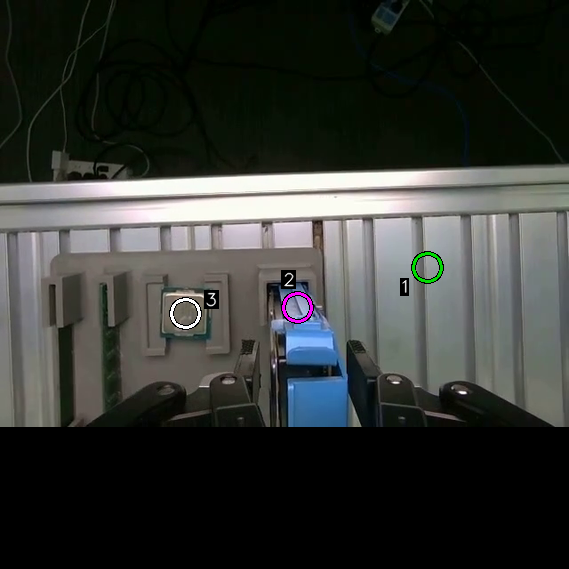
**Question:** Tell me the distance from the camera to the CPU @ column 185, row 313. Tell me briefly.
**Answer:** Estimated at 10.0 inches.

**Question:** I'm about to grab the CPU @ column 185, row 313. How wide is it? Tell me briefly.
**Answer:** My estimate is 1.4 inches.

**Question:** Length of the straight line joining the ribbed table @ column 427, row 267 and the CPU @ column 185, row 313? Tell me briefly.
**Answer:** Looks like 7.5 inches.

